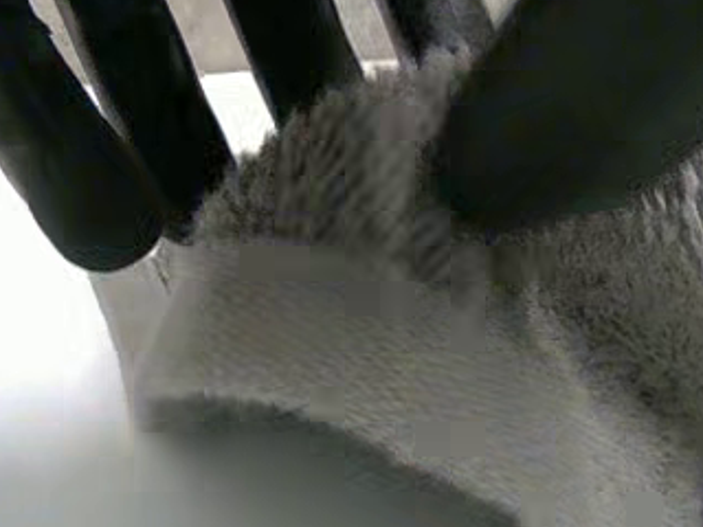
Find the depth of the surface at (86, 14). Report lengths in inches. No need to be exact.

5 inches.

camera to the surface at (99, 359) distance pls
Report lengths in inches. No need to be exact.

10 inches.

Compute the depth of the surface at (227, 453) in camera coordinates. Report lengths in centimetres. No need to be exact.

20 centimetres.

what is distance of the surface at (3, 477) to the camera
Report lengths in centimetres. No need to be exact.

20 centimetres.

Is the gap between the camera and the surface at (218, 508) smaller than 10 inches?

Yes.

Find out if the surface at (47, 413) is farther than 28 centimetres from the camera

No.

